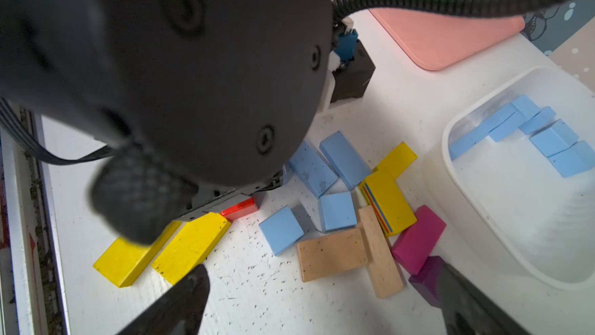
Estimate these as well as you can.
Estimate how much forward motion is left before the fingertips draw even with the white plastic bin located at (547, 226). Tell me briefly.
13.7 cm from the fingertips.
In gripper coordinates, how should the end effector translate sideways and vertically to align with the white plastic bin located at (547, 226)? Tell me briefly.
Move 25.9 cm right and 10.9 cm down.
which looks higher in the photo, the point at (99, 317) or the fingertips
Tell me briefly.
The fingertips are higher in the photo.
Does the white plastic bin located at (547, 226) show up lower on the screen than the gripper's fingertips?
No.
